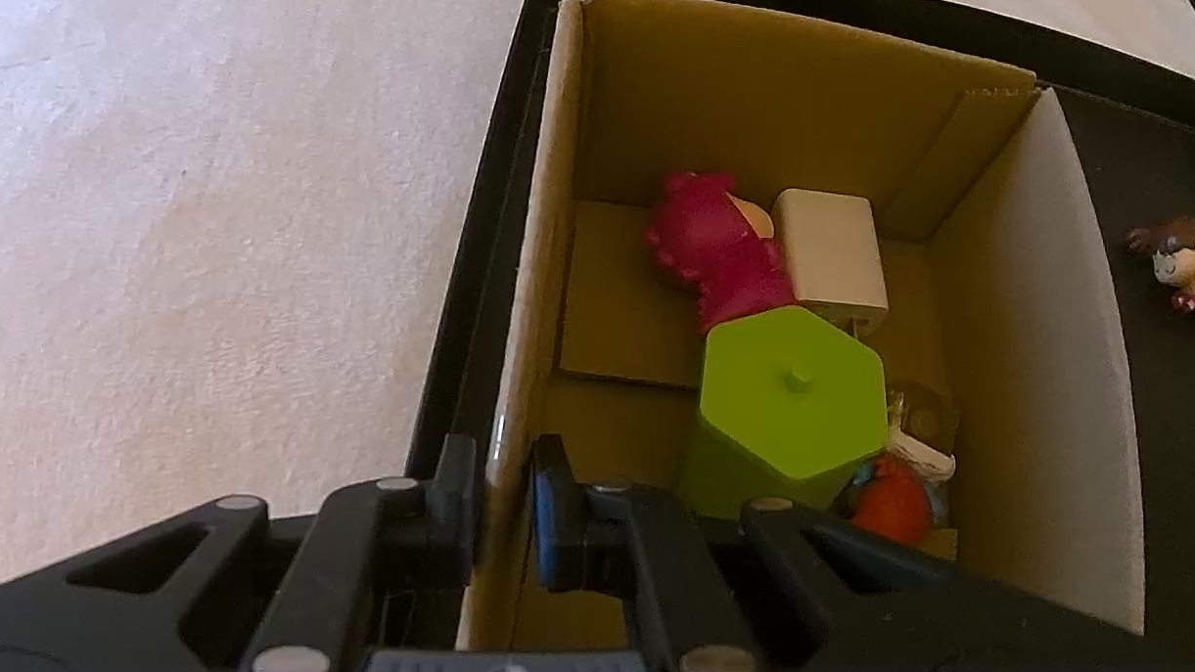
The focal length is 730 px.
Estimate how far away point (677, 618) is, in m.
0.065
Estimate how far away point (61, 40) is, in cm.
35.5
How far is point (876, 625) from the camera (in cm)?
6.0
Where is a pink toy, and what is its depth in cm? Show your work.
Location: (703, 240)
Endpoints: (674, 274), (753, 227)
Size in pixels = √((753 - 674)² + (274 - 227)²) = 92 px
Real size ≈ 2.8 cm
Depth = focal length · real size / size in pixels = 730 · 2.8 / 92 = 22.2 cm
